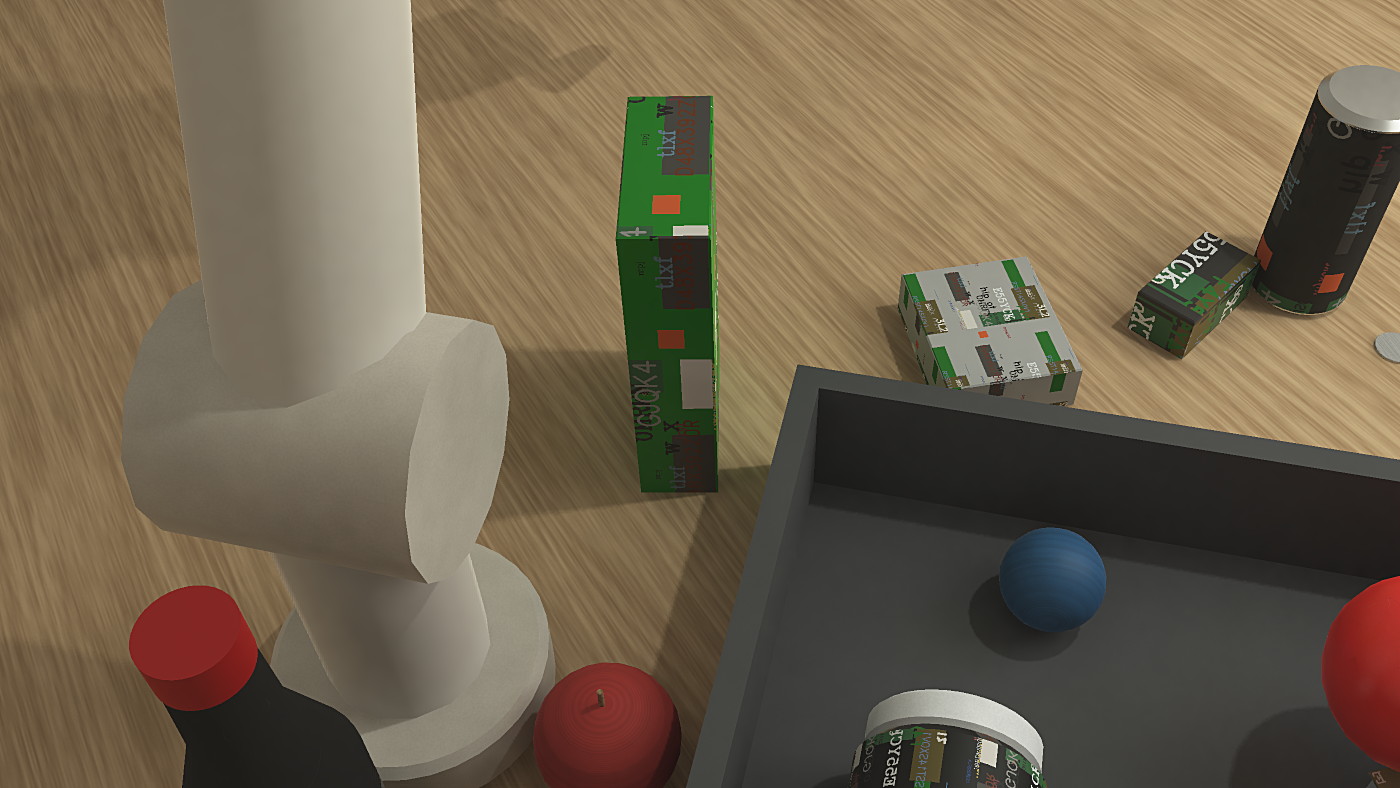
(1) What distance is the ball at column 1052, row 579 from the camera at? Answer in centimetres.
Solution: 59.2 cm
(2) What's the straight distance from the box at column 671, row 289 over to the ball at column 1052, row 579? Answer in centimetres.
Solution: 20.9 cm
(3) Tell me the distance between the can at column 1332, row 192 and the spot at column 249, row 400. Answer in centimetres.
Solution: 54.0 cm
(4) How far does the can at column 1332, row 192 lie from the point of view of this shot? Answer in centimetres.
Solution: 68.9 cm
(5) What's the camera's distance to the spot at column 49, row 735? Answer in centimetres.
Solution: 60.7 cm
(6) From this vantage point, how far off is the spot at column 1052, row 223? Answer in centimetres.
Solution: 81.1 cm
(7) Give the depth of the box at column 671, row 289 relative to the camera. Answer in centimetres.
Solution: 57.7 cm
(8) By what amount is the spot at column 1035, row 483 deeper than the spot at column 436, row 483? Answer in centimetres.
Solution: 19.2 cm
